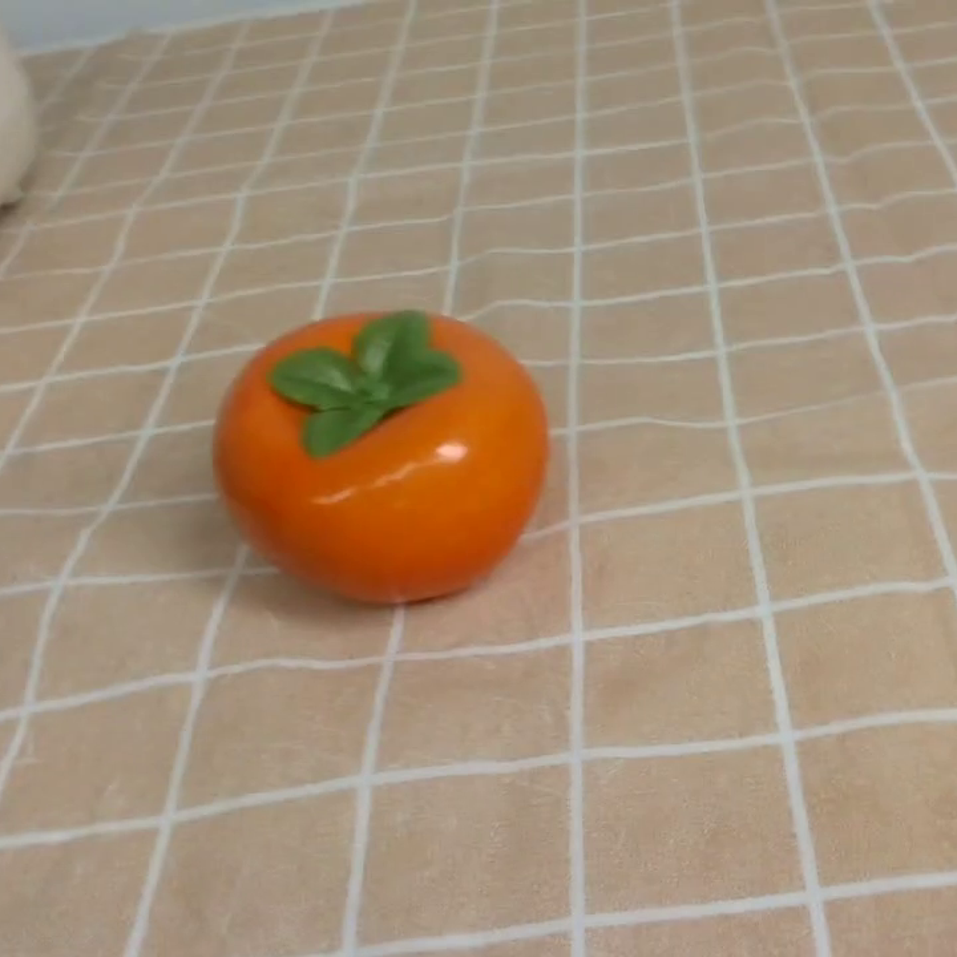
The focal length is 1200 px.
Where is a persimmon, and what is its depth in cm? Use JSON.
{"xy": [383, 447], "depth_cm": 28.7}
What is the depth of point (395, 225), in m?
0.486
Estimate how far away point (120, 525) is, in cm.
36.3
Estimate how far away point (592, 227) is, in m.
0.459
